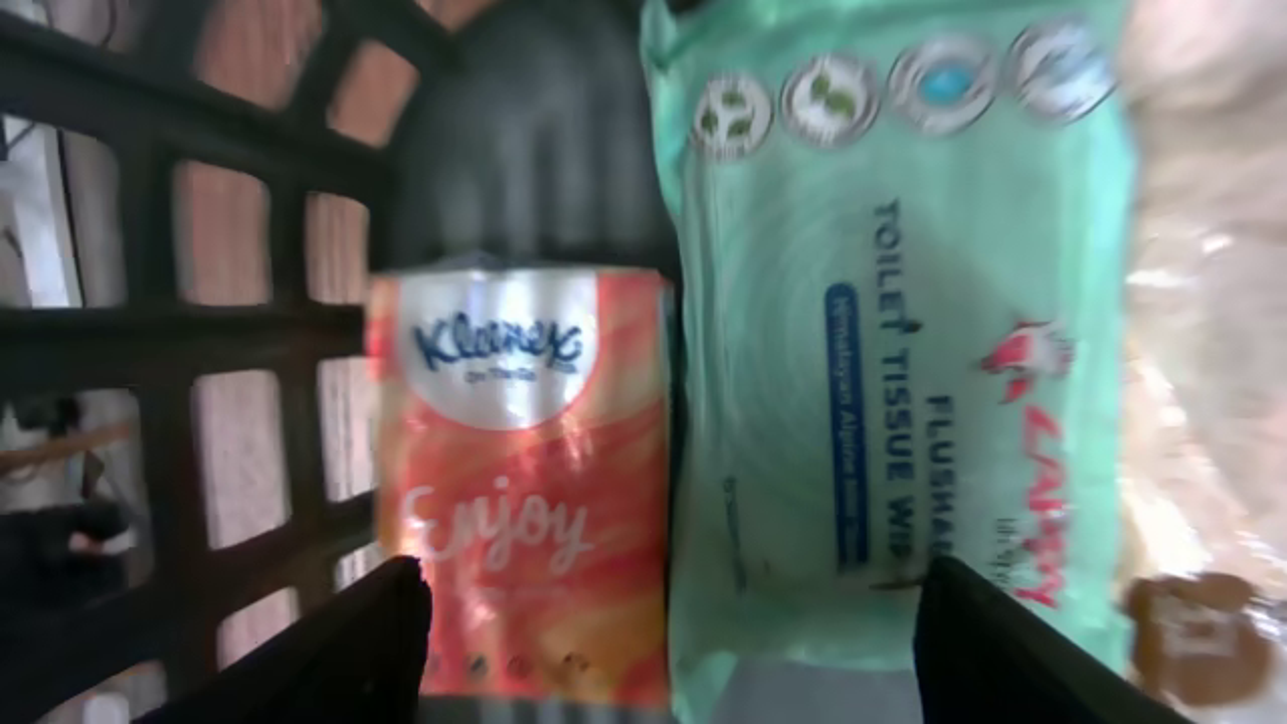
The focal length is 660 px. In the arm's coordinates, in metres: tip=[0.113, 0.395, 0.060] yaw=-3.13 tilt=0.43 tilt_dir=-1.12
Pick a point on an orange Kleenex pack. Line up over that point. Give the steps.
Orange Kleenex pack: pixel (535, 483)
Where the gripper would land: (655, 562)
Error right in the picture ≈ -0.020 m
Error up in the picture ≈ 0.013 m
Picture right, in the arm's axes = (cos(yaw), sin(yaw)) = (cos(-3.13), sin(-3.13)) = (-1.000, -0.012)
Picture up, in the arm's axes = (-sin(yaw), cos(yaw)) = (0.012, -1.000)
Move = error right · picture right + error up · picture up = -0.020 · (-1.000, -0.012) + 0.013 · (0.012, -1.000) = (0.020, -0.013) m
New position = tip + move = (0.113, 0.395) + (0.020, -0.013) = (0.133, 0.382) m
Length of the move = √(0.020² + (-0.013)²) = 0.024 m
Lined up before the move (within 0.02 m)? 0.024 ≥ 0.02, so no
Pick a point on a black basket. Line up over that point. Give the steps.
Black basket: pixel (181, 344)
Where the gripper would land: (655, 562)
Error right in the picture ≈ -0.061 m
Error up in the picture ≈ 0.037 m
Picture right, in the arm's axes = (cos(yaw), sin(yaw)) = (cos(-3.13), sin(-3.13)) = (-1.000, -0.012)
Picture up, in the arm's axes = (-sin(yaw), cos(yaw)) = (0.012, -1.000)
Move = error right · picture right + error up · picture up = -0.061 · (-1.000, -0.012) + 0.037 · (0.012, -1.000) = (0.061, -0.036) m
New position = tip + move = (0.113, 0.395) + (0.061, -0.036) = (0.174, 0.359) m
Length of the move = √(0.061² + (-0.036)²) = 0.071 m
Lined up before the move (within 0.02 m)? 0.071 ≥ 0.02, so no
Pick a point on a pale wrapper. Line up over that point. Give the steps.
Pale wrapper: pixel (1187, 624)
Where the gripper would land: (655, 562)
Error right in the picture ≈ 0.086 m
Error up in the picture ≈ -0.008 m
Picture right, in the arm's axes = (cos(yaw), sin(yaw)) = (cos(-3.13), sin(-3.13)) = (-1.000, -0.012)
Picture up, in the arm's axes = (-sin(yaw), cos(yaw)) = (0.012, -1.000)
Move = error right · picture right + error up · picture up = 0.086 · (-1.000, -0.012) + (-0.008) · (0.012, -1.000) = (-0.086, 0.007) m
New position = tip + move = (0.113, 0.395) + (-0.086, 0.007) = (0.027, 0.402) m
Length of the move = √((-0.086)² + 0.007²) = 0.086 m
Lined up before the move (within 0.02 m)? 0.086 ≥ 0.02, so no
